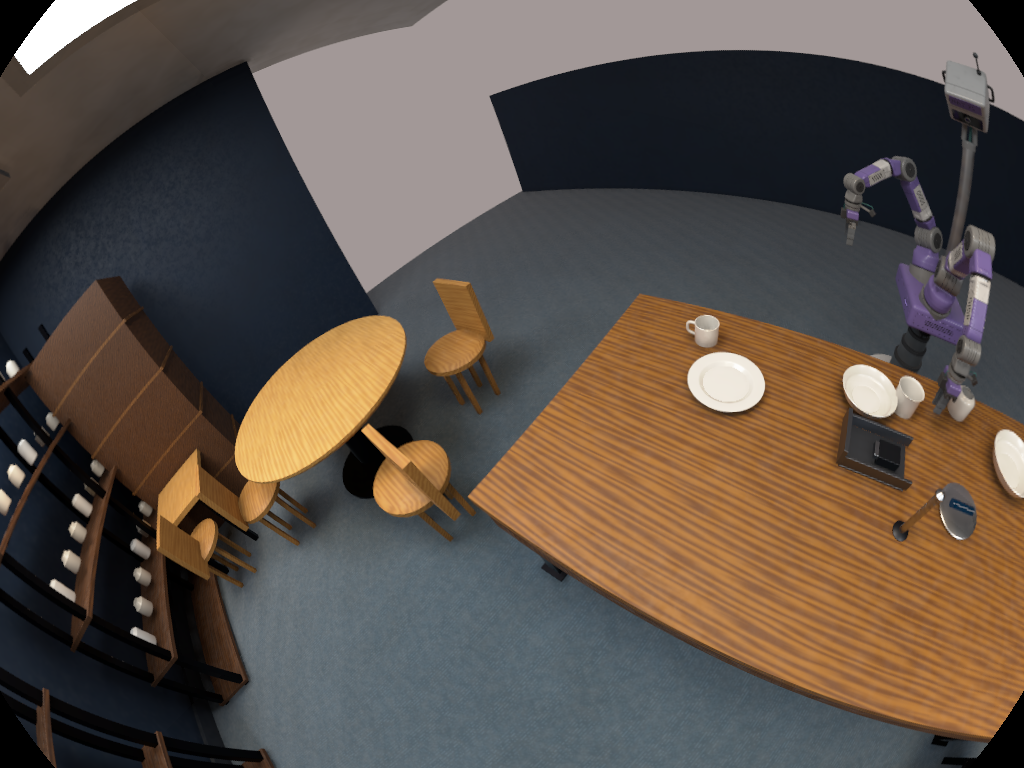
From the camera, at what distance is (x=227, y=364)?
9.466ft

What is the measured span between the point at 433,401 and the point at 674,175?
446.7 cm

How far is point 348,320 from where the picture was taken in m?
3.813

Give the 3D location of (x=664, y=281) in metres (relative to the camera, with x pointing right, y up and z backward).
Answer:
(1.288, 0.866, -2.771)

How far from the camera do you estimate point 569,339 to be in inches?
102.52

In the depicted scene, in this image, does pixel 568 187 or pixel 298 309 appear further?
pixel 568 187

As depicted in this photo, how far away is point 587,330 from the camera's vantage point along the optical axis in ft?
8.578

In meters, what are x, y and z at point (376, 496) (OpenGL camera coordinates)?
(-0.616, -0.512, -1.504)

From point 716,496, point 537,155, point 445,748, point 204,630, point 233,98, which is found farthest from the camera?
point 537,155

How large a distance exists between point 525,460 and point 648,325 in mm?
712

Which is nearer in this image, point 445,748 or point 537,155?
point 445,748

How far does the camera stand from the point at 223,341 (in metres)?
2.795

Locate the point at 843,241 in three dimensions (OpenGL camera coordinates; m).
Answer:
(3.485, 1.498, -2.422)

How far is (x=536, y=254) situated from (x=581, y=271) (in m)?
0.790

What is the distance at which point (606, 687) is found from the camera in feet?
3.379

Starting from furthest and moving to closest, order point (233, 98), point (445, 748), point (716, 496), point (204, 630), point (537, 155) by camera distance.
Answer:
1. point (537, 155)
2. point (233, 98)
3. point (204, 630)
4. point (445, 748)
5. point (716, 496)

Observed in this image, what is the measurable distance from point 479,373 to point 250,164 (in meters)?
3.121

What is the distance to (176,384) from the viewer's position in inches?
74.80

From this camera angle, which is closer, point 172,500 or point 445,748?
point 445,748

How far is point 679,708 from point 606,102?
6071mm

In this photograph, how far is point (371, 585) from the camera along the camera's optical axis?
1654 mm

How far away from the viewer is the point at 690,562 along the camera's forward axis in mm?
693

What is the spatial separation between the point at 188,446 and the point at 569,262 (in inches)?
153.02
